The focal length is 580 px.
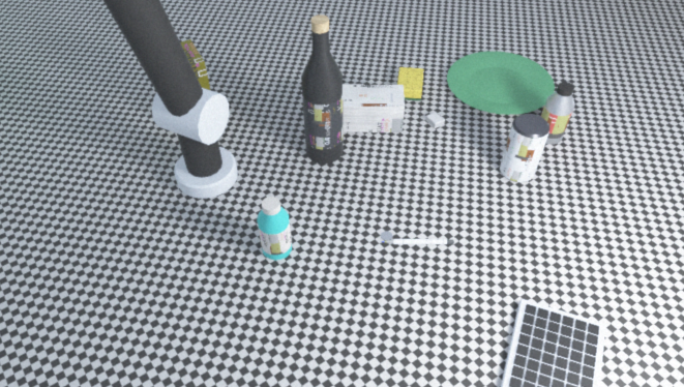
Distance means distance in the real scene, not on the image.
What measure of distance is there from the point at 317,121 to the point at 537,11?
2.634 ft

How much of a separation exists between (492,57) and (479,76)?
0.241 ft

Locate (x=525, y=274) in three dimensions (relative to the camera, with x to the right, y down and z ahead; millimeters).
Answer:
(310, 138, 997)

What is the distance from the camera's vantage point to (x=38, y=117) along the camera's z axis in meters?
1.287

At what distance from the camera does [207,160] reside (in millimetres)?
1081

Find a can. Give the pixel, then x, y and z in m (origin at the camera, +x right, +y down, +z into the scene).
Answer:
(524, 147), at (0.330, -0.084, 1.075)

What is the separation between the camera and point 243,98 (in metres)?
1.327

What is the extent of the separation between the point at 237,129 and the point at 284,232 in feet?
1.214

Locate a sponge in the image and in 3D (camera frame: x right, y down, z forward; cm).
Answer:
(411, 83), at (15.4, -24.6, 131.4)

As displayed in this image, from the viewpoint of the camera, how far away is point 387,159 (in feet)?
3.898

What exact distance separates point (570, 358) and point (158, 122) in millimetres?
776

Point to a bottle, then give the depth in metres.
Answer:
[322, 97], 1.058 metres

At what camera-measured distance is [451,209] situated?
43.18 inches

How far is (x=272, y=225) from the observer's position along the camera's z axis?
95.3 cm

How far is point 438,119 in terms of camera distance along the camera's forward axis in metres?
1.250

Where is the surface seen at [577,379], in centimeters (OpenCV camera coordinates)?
(34.2, 27.0, 85.1)

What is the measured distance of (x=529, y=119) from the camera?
1.083 m
